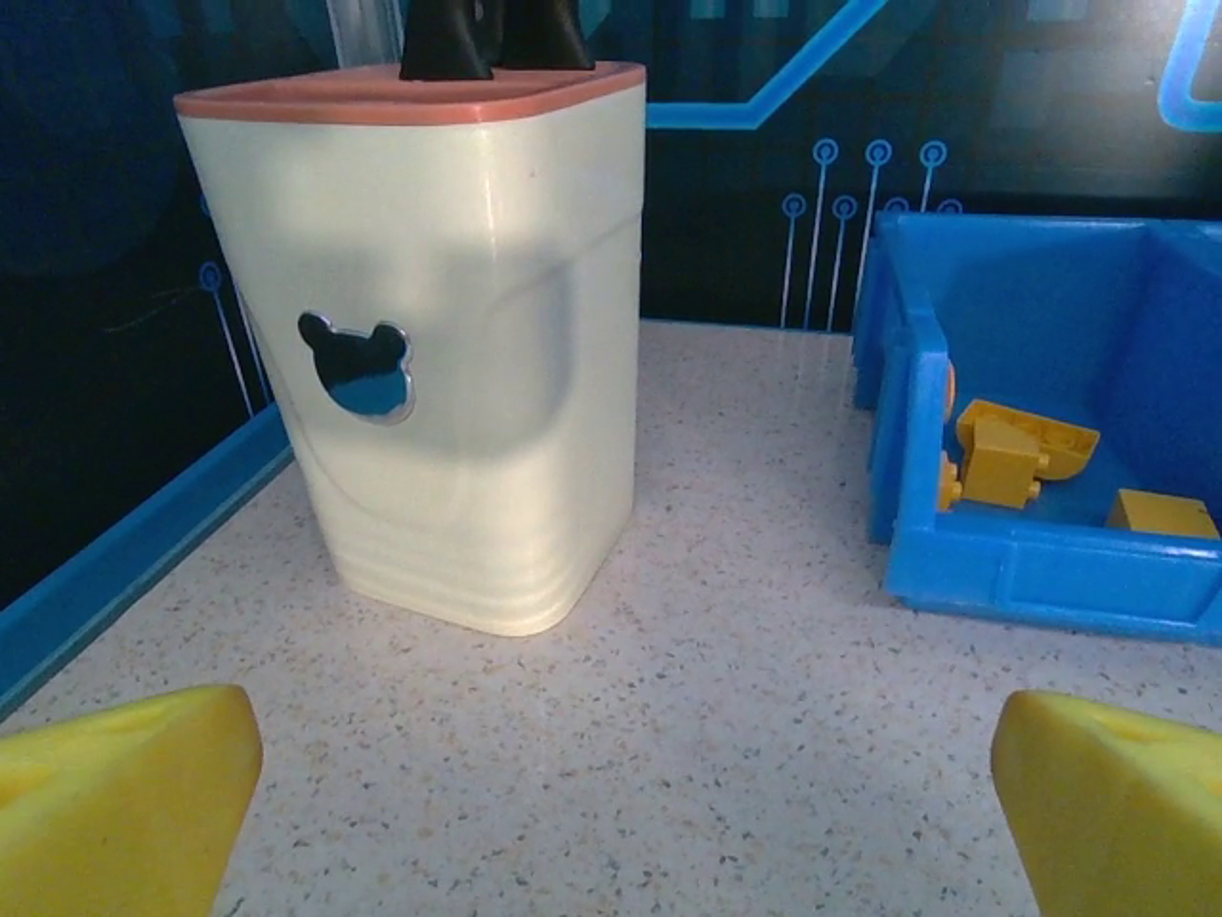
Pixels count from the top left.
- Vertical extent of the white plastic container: 20 centimeters
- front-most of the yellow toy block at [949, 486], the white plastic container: the white plastic container
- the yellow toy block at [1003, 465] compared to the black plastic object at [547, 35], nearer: the black plastic object
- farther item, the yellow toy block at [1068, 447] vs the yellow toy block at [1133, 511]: the yellow toy block at [1068, 447]
